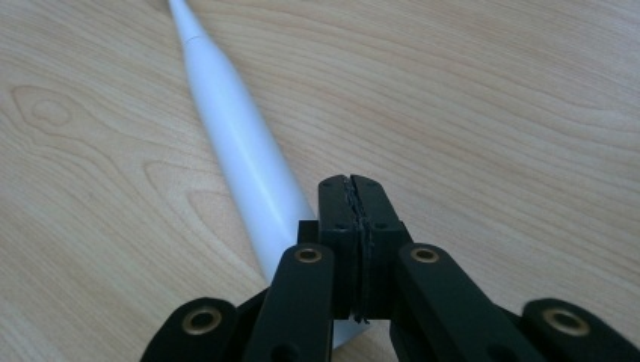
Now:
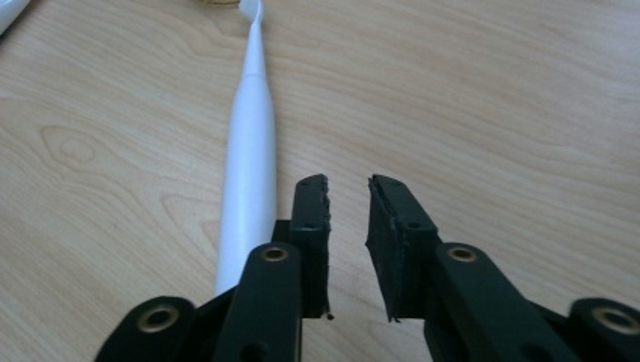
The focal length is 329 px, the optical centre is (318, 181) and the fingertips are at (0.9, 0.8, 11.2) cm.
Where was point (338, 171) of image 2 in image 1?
[344, 136]
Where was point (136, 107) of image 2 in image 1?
[118, 66]
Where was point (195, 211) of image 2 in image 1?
[180, 180]
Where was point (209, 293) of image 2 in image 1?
[194, 271]
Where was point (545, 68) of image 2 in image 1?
[584, 23]
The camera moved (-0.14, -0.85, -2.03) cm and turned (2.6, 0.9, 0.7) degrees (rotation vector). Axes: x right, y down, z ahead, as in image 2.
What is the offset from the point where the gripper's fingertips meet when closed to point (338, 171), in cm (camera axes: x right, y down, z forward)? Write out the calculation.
In image 1: (344, 136)
Lens distortion: small
Corrected for the turn = (344, 136) rotated by (-2.6, -0.9, -0.7) degrees = (338, 151)
Disparity in y = 151 - 171 = -20 px
Pixels from centre = 151 - 181 = -30 px
Depth = (focal length * move down - pixels from centre * move ahead) / disparity = (329 * (-0.85) - (-30) * (-2.03)) / (-20) = (-279.65 - 60.9) / (-20) = -340.55 / (-20) = 17.0 cm
Right of the camera = (x - centre x) * depth / focal length = (338 - 318) * 17.0 / 329 = 1.0 cm
Down from the camera = (y - centre y) * depth / focal length = (171 - 181) * 17.0 / 329 = -0.5 cm
From the fingertips = (right, down, depth) - fingertips = (1.0, -0.5, 17.0) - (0.9, 0.8, 11.2) = (0.1, -1.3, 5.8) cm
Between the fingers? no
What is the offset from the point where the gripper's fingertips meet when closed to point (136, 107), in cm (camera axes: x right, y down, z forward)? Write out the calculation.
In image 1: (118, 66)
Lens distortion: small
Corrected for the turn = (118, 66) rotated by (-2.6, -0.9, -0.7) degrees = (113, 84)
Disparity in x = 113 - 136 = -23 px
Pixels from centre = 113 - 318 = -205 px
Depth = (focal length * move right - pixels from centre * move ahead) / disparity = (329 * (-0.14) - (-205) * (-2.03)) / (-23) = (-46.06 - 416.15) / (-23) = -462.21 / (-23) = 20.1 cm
Right of the camera = (x - centre x) * depth / focal length = (136 - 318) * 20.1 / 329 = -11.1 cm
Down from the camera = (y - centre y) * depth / focal length = (107 - 181) * 20.1 / 329 = -4.5 cm
From the fingertips = (right, down, depth) - fingertips = (-11.1, -4.5, 20.1) - (0.9, 0.8, 11.2) = (-12.0, -5.3, 8.9) cm
Between the fingers? no
